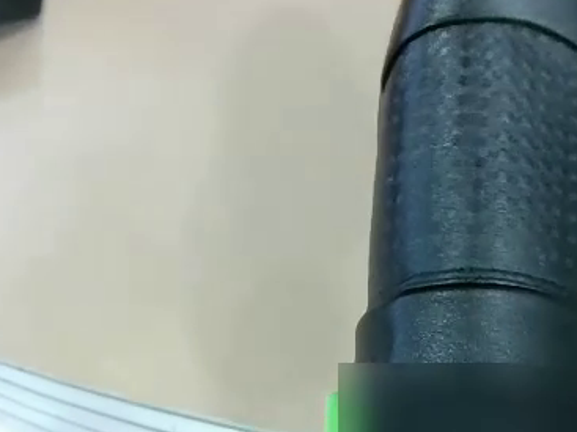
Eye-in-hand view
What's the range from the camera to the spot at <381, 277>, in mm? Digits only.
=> 135
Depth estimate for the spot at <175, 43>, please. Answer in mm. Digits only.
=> 456
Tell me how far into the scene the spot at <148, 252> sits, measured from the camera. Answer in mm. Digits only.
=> 482
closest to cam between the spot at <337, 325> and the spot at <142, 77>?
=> spot at <337, 325>
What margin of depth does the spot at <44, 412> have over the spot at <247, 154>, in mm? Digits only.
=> 370
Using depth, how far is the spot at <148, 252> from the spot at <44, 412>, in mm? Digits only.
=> 490
